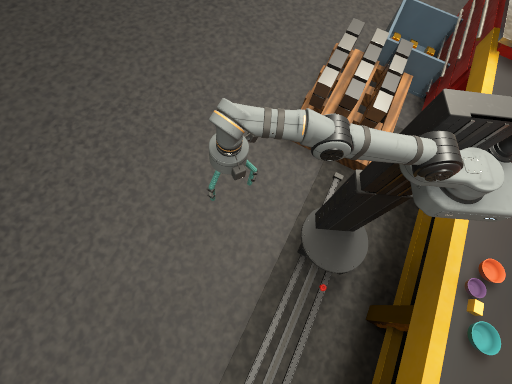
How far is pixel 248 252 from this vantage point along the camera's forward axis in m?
1.896

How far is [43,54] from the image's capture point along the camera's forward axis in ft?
7.821

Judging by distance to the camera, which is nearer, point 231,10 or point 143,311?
point 143,311

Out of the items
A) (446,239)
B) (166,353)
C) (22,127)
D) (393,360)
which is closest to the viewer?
(446,239)

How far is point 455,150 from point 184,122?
6.526 ft

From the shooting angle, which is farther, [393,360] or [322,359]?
[322,359]

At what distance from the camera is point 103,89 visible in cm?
230.3

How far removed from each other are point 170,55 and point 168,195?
1.400m

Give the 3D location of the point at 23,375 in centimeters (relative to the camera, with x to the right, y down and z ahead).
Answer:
(-129.4, 102.1, 151.5)

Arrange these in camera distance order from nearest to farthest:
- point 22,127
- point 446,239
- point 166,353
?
1. point 446,239
2. point 166,353
3. point 22,127

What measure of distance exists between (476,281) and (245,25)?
283.5cm

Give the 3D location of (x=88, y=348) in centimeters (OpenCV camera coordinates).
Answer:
(-98.0, 91.5, 159.2)

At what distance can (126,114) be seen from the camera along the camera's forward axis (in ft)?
7.319

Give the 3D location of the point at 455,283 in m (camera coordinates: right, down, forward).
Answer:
(0.806, 0.370, 1.100)

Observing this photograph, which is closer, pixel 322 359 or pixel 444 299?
pixel 444 299

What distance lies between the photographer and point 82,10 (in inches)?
103.67

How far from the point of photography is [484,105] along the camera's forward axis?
73.2 centimetres

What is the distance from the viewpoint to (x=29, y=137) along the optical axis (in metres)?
2.069

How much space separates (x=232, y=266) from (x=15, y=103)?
2.158m

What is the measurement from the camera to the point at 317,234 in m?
1.734

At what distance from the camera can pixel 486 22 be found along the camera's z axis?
1.987m

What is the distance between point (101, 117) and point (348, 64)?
2171mm

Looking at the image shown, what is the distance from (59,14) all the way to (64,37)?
12.54 inches
